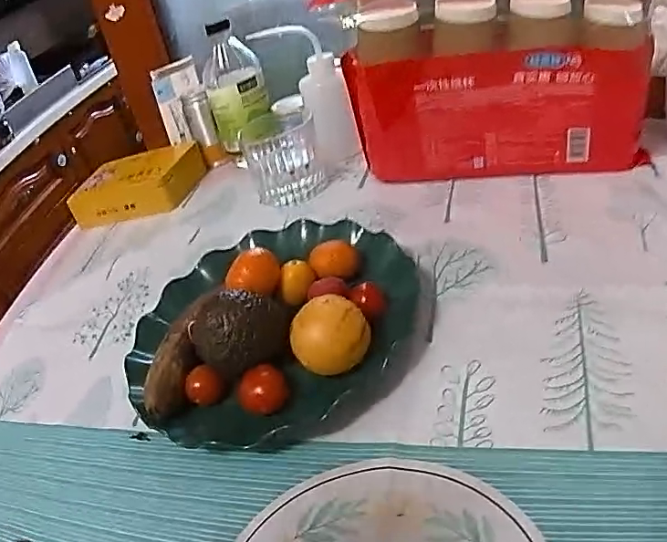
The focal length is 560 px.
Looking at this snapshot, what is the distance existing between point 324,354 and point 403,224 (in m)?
0.206

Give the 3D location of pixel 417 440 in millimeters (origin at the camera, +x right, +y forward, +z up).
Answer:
(52, 334, -106)

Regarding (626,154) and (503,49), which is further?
(626,154)

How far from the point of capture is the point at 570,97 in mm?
477

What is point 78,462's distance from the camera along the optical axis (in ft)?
1.324

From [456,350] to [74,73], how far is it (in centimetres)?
187.7

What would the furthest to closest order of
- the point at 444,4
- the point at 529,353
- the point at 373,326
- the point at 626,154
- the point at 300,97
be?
the point at 300,97 > the point at 626,154 > the point at 444,4 > the point at 373,326 > the point at 529,353

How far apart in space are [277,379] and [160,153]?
0.494 metres

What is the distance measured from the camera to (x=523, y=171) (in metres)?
0.548

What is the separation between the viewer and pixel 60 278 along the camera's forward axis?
0.657 metres

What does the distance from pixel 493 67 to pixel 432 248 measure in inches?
7.04

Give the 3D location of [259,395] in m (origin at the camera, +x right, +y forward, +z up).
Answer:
(-0.051, 0.366, -0.081)

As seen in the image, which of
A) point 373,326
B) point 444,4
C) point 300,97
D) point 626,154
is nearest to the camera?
point 373,326

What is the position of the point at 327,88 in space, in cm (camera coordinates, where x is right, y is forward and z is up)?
(-1.6, 62.9, 21.3)

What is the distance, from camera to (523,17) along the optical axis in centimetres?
44.6

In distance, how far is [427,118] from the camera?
525 mm

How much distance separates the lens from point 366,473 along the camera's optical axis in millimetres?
326

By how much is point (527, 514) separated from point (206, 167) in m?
0.633

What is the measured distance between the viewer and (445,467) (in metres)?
0.313

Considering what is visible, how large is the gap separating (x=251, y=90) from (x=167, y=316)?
331 mm

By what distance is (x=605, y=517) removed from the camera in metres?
0.257

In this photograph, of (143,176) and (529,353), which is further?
(143,176)

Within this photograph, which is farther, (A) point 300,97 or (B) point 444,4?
(A) point 300,97
